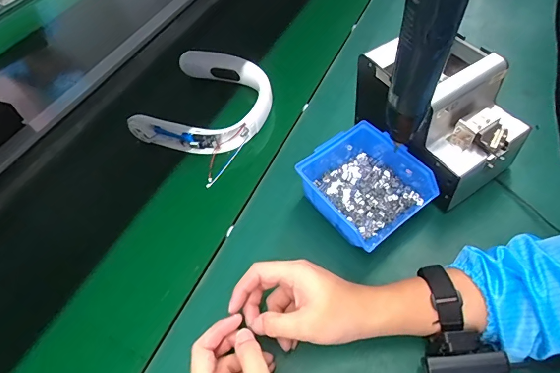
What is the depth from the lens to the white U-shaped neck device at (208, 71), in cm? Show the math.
Opposite edges: (128, 119), (267, 118)
Physical size across the view ≈ 22.6 cm
Size in pixels = √((267 − 128)² + (119 − 118)²) = 139 px
Focal length ≈ 390 px
Depth = focal length × physical size ÷ size in pixels = 390 × 22.6 ÷ 139 = 63.4 cm
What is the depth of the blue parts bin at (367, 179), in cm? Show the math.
Opposite edges: (323, 143), (396, 230)
Physical size across the view ≈ 14.3 cm
Size in pixels = √((396 − 323)² + (230 − 143)²) = 114 px
Depth = focal length × physical size ÷ size in pixels = 390 × 14.3 ÷ 114 = 48.9 cm
